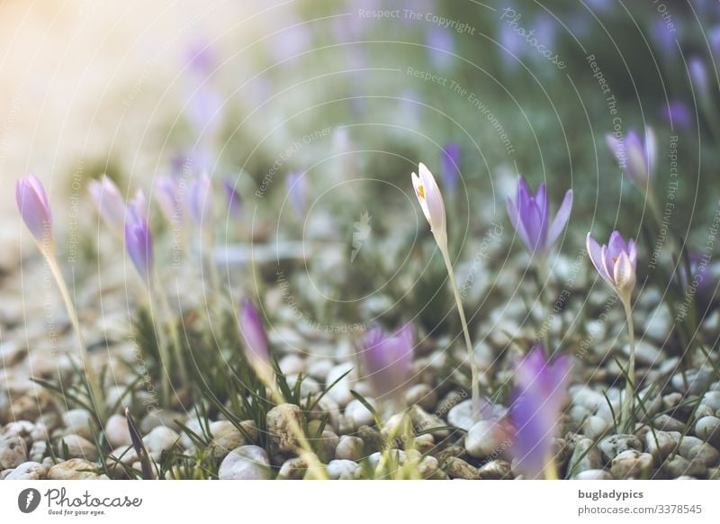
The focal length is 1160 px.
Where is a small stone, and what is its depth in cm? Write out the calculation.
Pixel: (75, 471)
Opposite edges: (48, 471), (106, 475)
Apparent size = √((106 - 48)² + (475 - 471)²) = 58 px
True size ≈ 2.4 cm
Distance from the camera = focal length · true size / apparent size = 1160 · 2.4 / 58 = 48.0 cm
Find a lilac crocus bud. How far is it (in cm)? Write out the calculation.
Pixel: (537, 411)
Opposite edges: (531, 478), (542, 347)
Apparent size = √((542 - 531)² + (478 - 347)²) = 131 px
True size ≈ 5.2 cm
Distance from the camera = focal length · true size / apparent size = 1160 · 5.2 / 131 = 46.0 cm
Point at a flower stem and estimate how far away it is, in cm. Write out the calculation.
Pixel: (467, 336)
Opposite edges: (445, 246), (476, 419)
Apparent size = √((476 - 445)² + (419 - 246)²) = 176 px
True size ≈ 6.9 cm
Distance from the camera = focal length · true size / apparent size = 1160 · 6.9 / 176 = 45.5 cm
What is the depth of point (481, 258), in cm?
56.9
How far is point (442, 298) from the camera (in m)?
0.527
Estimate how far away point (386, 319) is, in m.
0.536
